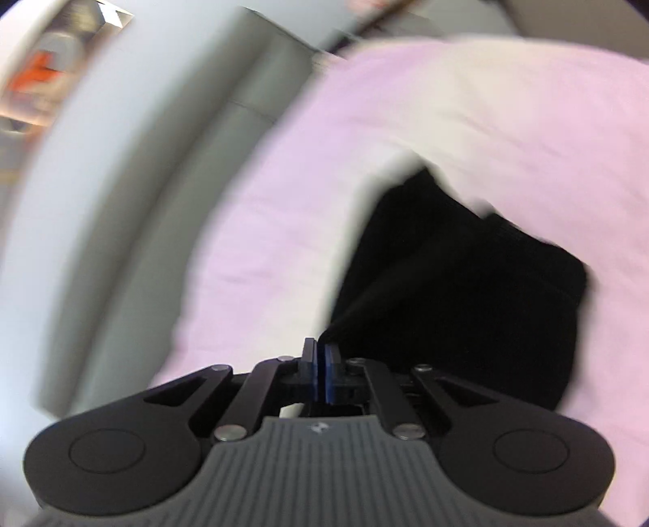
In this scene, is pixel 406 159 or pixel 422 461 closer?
pixel 422 461

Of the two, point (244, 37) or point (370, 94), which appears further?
point (244, 37)

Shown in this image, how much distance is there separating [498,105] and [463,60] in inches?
5.06

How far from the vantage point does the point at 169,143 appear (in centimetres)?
84.0

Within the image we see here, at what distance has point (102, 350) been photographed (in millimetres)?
906

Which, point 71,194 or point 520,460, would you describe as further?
point 71,194

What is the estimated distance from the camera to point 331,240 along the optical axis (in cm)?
35.7

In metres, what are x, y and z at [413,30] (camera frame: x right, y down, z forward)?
(0.328, -0.868, 0.781)

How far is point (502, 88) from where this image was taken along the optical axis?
0.808 feet

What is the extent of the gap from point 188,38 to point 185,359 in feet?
3.838

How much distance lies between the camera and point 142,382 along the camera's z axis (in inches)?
35.25

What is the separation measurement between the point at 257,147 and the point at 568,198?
0.849 metres

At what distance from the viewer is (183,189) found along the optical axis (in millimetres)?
865

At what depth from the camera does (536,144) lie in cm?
20.0

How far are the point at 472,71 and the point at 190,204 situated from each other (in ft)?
2.719

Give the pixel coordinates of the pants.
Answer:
(454,292)

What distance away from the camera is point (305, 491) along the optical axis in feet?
0.136

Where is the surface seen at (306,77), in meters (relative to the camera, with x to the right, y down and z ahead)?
(-0.045, -0.646, 0.843)
